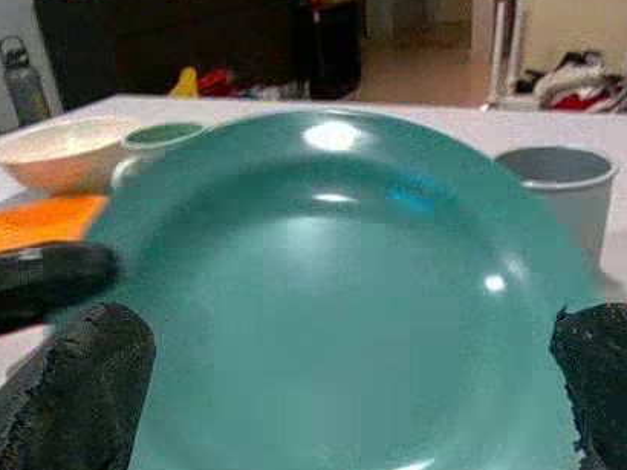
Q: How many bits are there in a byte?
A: Eight bits
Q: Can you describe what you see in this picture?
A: A shiny teal plate fills most of the view between dark gripper fingers, with a bowl, a cup and a grey container on a white table behind it.
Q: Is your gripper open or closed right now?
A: Open, with its fingers apart
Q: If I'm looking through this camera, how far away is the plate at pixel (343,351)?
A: About 0.257 metres.
